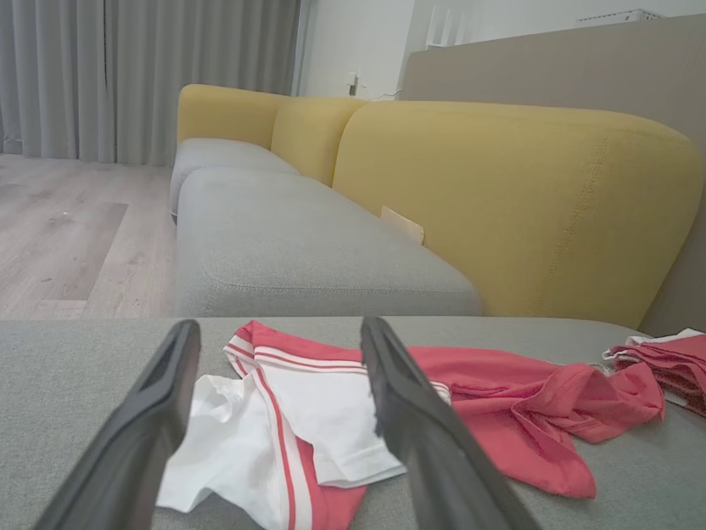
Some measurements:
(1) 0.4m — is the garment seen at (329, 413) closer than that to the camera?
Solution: yes
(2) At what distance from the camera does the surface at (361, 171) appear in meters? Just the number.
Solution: 1.49
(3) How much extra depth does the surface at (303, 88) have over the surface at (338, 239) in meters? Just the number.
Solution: 2.40
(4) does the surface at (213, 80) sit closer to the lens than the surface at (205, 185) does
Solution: no
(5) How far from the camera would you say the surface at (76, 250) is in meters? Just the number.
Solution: 1.43
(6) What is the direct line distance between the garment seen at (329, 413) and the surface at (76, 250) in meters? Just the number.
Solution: 1.54
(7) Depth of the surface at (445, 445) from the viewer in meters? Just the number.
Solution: 0.07
